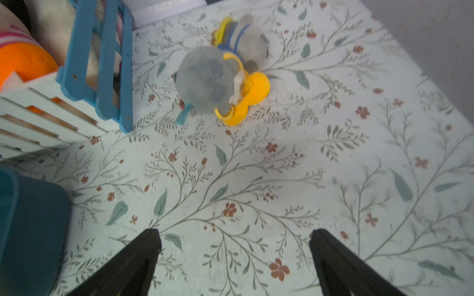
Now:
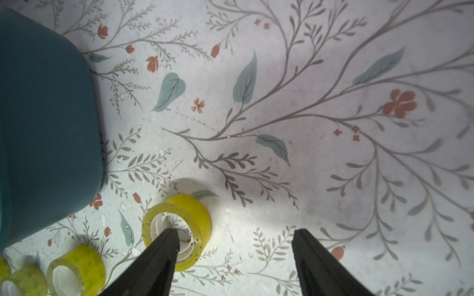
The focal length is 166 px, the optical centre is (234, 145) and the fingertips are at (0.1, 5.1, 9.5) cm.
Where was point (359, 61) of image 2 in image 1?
[211, 190]
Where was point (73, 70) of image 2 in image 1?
[58, 206]
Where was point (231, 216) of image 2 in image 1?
out of view
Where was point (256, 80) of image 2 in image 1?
[166, 202]
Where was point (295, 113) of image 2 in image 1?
[185, 219]
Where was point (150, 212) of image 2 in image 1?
out of view
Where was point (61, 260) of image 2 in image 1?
out of view
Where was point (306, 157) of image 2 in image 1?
[191, 245]
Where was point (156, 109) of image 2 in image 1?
[108, 224]
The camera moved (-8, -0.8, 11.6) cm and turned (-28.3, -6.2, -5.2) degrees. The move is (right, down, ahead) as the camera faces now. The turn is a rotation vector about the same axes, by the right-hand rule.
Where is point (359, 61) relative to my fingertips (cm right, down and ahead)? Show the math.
In image 1: (211, 190)
Lens distortion: small
Without the rotation = (211, 190) rotated by (28.3, 6.2, 5.2) degrees = (229, 105)
Parallax in x = 229 - 359 = -130 px
Pixels from centre = 229 - 234 = -5 px
Depth = (focal length * move right - pixels from centre * move ahead) / parallax = (166 * (-8) - (-5) * 11.6) / (-130) = (-1328 - (-58)) / (-130) = -1270 / (-130) = 9.8 cm
Right of the camera: about 7.4 cm
Down from the camera: about -4.6 cm
From the fingertips = (right, down, depth) - fingertips = (7.4, -4.6, 9.8) - (0.1, 5.1, 9.5) = (7.3, -9.7, 0.3) cm
Would closing now pinch that exact spot? no
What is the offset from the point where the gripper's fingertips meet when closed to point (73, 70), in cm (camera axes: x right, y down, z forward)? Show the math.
In image 1: (58, 206)
Lens distortion: small, but non-square pixels can throw off triangulation
Depth: about 12.2 cm
Right of the camera: about -11.9 cm
Down from the camera: about -5.1 cm
From the fingertips = (right, down, depth) - fingertips = (-11.9, -5.1, 12.2) - (0.1, 5.1, 9.5) = (-12.0, -10.2, 2.7) cm
Would closing now pinch that exact spot? no
